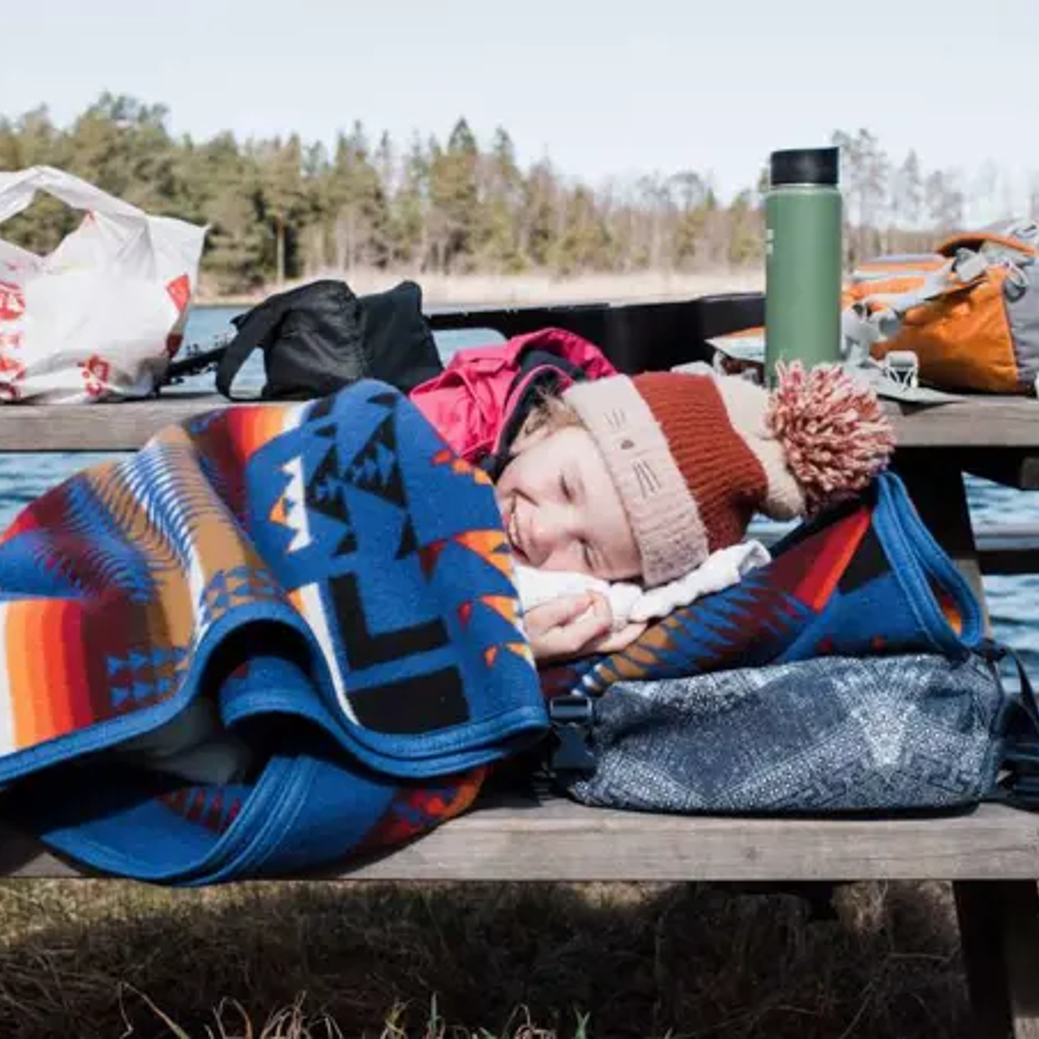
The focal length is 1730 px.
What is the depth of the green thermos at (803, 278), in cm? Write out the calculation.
Edges: (803, 147), (803, 364)
True size across the line of sight ≈ 34.6 cm
Size in the image = 364 - 147 = 217 px
Distance from the camera = focal length × true size / size in the image = 1730 × 34.6 / 217 = 275.8 cm
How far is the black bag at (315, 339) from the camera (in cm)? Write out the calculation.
Edges: (216, 368), (438, 349)
True size across the line of sight ≈ 37.4 cm
Size in the image = √((438 - 216)² + (368 - 349)²) = 223 px
Distance from the camera = focal length × true size / size in the image = 1730 × 37.4 / 223 = 290.1 cm
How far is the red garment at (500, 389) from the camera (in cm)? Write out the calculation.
Edges: (446, 442), (584, 338)
True size across the line of sight ≈ 21.2 cm
Size in the image = √((584 - 446)² + (442 - 338)²) = 173 px
Distance from the camera = focal length × true size / size in the image = 1730 × 21.2 / 173 = 212.0 cm
